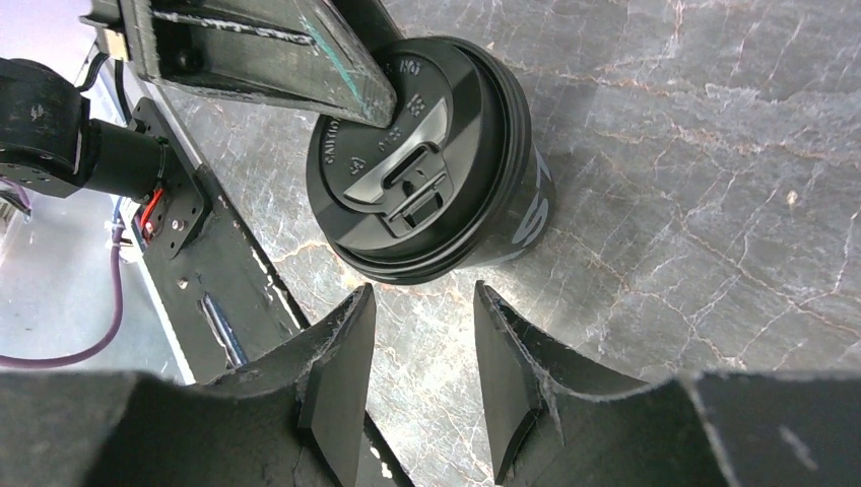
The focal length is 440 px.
### What's the spacing between the jaw tips and the black cup, in inches?
1.4 inches

